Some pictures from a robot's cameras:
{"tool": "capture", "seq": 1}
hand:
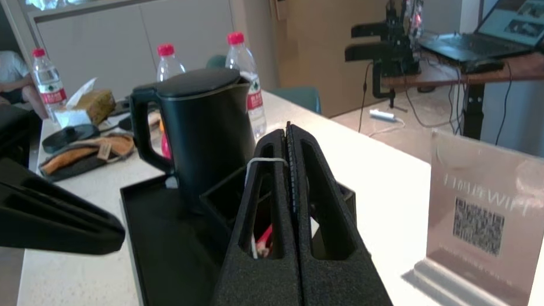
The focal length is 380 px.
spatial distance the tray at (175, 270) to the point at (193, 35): 1.85 metres
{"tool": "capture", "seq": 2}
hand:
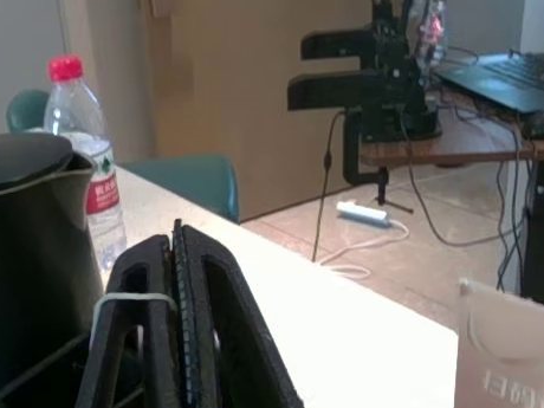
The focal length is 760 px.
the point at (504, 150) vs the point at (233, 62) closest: the point at (504, 150)
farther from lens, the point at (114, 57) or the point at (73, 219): the point at (114, 57)
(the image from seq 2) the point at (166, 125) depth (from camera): 2.74 metres
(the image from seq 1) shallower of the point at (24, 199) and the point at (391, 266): the point at (24, 199)
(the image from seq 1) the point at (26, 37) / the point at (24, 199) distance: 2.34 metres
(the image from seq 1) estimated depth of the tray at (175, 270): 0.46 metres
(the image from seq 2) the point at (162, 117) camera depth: 2.72 metres
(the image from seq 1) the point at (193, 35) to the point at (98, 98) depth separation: 1.10 metres
